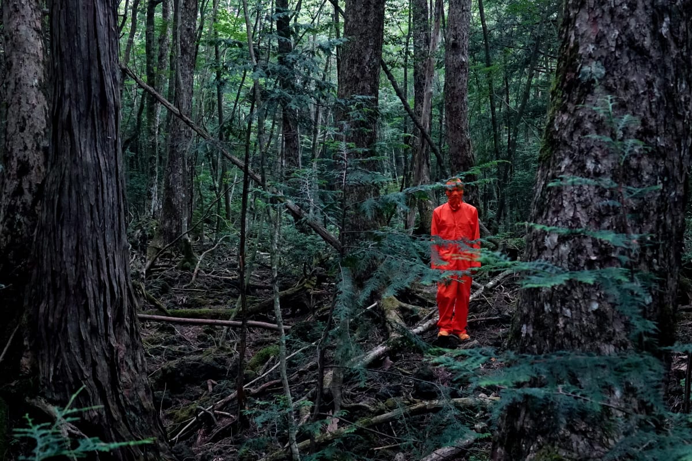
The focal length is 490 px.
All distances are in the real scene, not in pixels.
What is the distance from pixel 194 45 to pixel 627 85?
11590mm

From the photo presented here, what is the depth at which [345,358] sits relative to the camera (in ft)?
11.7

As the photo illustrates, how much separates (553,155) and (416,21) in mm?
12357

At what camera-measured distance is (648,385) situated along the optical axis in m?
1.68

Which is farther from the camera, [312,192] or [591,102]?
[312,192]

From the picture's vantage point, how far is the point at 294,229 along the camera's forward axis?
31.9 ft

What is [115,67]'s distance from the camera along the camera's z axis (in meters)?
3.61

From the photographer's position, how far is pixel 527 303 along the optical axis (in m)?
2.67

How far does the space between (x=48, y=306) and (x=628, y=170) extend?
366 centimetres

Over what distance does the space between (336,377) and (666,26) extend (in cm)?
357

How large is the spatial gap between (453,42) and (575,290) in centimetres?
1050

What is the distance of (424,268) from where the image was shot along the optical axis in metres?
3.00

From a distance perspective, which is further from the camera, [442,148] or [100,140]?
[442,148]

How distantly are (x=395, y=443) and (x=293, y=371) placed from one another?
79.4 inches

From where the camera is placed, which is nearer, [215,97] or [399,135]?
[399,135]

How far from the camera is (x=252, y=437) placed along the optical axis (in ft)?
15.6

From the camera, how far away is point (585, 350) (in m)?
2.43

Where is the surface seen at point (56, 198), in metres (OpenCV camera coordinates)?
(-2.01, -0.22, 3.41)

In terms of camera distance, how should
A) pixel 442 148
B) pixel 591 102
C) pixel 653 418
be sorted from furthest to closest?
pixel 442 148
pixel 591 102
pixel 653 418

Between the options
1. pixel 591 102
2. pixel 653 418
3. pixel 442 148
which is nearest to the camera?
pixel 653 418

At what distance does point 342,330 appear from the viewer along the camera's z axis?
3.56 meters

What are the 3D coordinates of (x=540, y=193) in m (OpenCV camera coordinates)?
(1.06, -0.20, 2.68)

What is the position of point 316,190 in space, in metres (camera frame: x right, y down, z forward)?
(-0.21, -0.29, 3.62)
